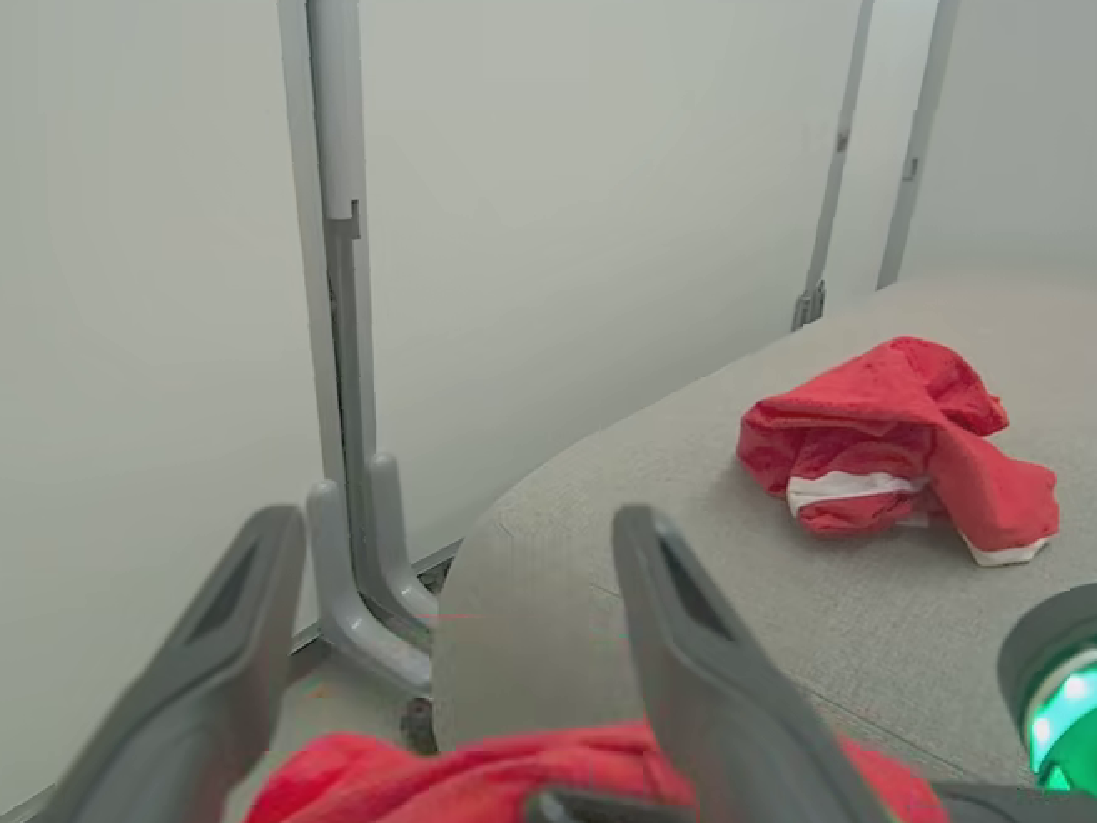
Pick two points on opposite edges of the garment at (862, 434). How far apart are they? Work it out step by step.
Real size ≈ 18.6 cm
Edges: (746, 413), (1048, 470)
Size in the image = √((1048 - 746)² + (470 - 413)²) = 307 px
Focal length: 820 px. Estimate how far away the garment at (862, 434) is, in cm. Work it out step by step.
Distance from the camera = focal length × real size / size in the image = 820 × 18.6 / 307 = 49.7 cm
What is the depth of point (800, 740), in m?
0.068
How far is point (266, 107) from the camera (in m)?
0.634
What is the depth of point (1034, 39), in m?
1.158
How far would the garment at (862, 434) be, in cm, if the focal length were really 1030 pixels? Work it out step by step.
Distance from the camera = focal length × real size / size in the image = 1030 × 18.6 / 307 = 62.4 cm
